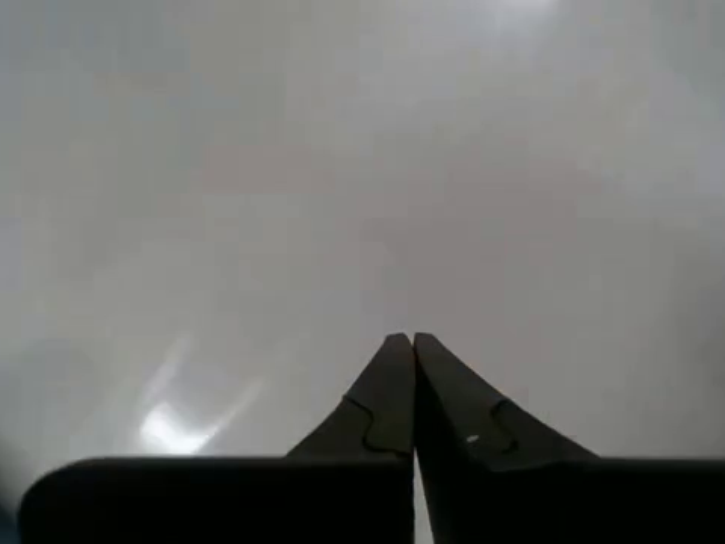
The depth at the spot at (687, 269) is 0.181 m.
The image puts the spot at (659, 103) at a depth of 0.170 m.
The distance between the lens and the spot at (163, 89) is 0.211 m.
Comparing how far the spot at (443, 510) and the spot at (262, 426) are from the camera, the farther is the spot at (262, 426).
The z-distance from the camera to the spot at (582, 360) is 0.199 m.
